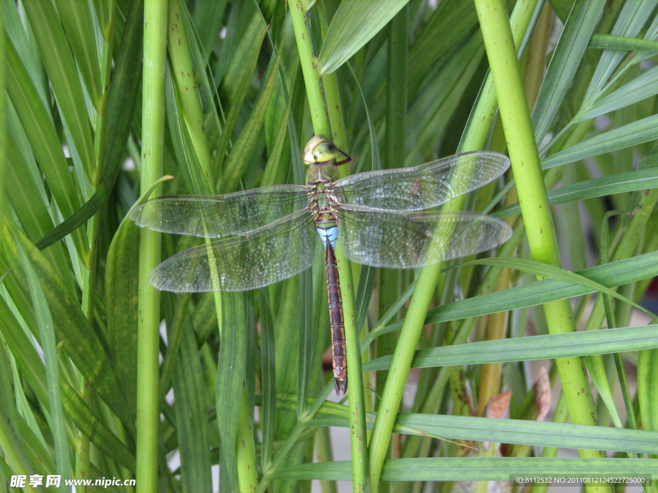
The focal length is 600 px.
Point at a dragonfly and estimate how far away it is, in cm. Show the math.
Location: (325, 227)
Opposite edges: (151, 272), (504, 222)
Apparent span = √((504 - 151)² + (272 - 222)²) = 357 px
Real span ≈ 10.2 cm
Depth = focal length × real span / apparent span = 600 × 10.2 / 357 = 17.1 cm
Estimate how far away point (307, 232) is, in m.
0.19
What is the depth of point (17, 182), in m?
0.16
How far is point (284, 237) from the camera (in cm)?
18.5
